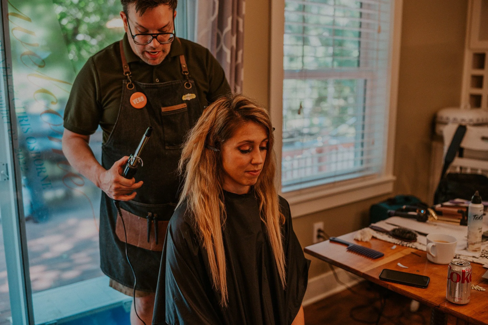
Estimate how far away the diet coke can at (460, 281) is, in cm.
127.0
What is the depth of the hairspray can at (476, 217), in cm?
162.1
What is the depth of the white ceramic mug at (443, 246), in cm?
152.8
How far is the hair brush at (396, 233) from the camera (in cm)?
176.2
